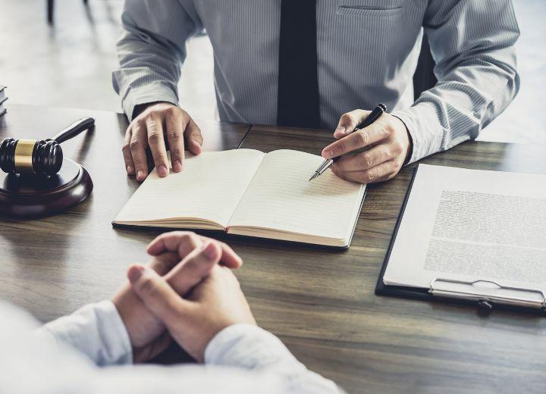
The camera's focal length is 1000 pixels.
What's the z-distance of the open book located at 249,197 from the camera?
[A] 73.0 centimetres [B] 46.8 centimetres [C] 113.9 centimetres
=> [C]
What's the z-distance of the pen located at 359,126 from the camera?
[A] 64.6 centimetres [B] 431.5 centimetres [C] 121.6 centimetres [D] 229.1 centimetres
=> [C]
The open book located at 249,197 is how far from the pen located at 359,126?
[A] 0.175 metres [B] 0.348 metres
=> [A]
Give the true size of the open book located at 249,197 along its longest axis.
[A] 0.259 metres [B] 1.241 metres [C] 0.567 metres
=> [A]
